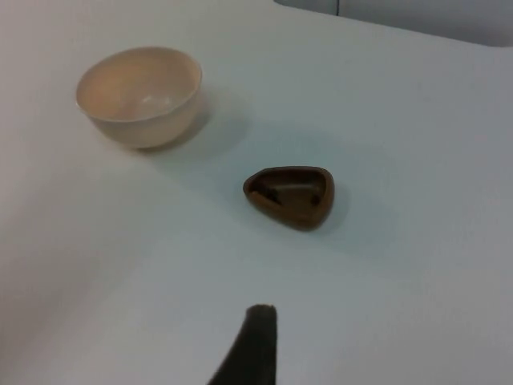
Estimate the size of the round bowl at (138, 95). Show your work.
Actual span: about 13.9 cm
Opposite edges: (76, 97), (198, 97)
Span in pixels = 198 - 76 = 122 px
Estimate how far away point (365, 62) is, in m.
0.674
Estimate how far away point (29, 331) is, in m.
0.437
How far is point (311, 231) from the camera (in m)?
0.486
